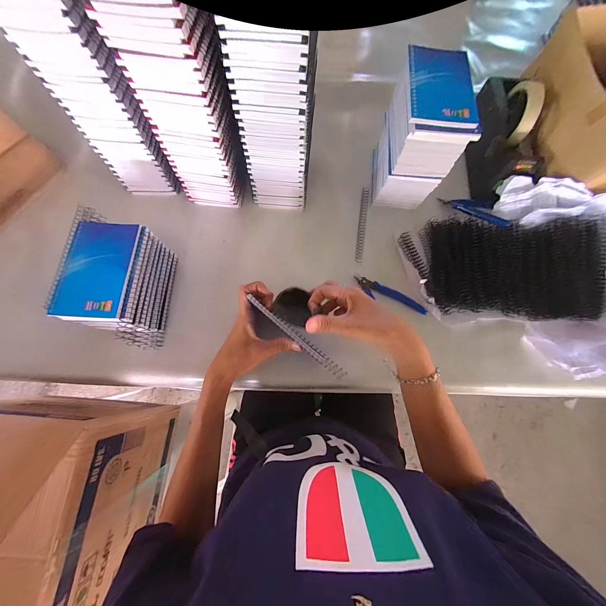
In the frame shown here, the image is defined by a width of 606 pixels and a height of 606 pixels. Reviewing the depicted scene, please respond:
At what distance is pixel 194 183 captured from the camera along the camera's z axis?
0.442 metres

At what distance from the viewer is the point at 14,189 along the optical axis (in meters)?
0.453

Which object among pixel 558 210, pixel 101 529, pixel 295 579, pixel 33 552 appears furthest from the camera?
pixel 558 210

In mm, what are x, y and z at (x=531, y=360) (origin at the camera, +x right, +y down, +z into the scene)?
(346, 87, 405)

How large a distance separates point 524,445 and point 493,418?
0.143m

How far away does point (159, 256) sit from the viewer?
1.308 ft

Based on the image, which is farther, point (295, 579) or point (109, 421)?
point (109, 421)

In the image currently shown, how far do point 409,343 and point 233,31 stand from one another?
0.367 meters

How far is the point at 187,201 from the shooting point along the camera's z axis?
486mm

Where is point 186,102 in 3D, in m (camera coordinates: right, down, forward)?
(-0.134, -0.232, 0.309)

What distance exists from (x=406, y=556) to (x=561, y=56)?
2.255ft

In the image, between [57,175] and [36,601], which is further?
[57,175]

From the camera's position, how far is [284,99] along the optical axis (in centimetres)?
31.4

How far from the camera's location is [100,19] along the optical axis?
246mm

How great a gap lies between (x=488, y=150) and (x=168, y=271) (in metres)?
0.586

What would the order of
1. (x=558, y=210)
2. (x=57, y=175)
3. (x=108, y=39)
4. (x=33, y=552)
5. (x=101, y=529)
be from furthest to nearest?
(x=57, y=175) > (x=558, y=210) > (x=101, y=529) > (x=33, y=552) > (x=108, y=39)

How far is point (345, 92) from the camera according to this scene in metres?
0.568

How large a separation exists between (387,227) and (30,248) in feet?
1.997

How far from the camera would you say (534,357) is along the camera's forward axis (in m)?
0.404

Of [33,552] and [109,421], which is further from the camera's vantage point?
[109,421]

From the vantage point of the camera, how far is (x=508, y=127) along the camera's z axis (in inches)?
17.67

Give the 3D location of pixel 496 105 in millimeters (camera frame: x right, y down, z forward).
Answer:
(327, -334, 452)

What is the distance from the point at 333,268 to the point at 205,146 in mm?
260
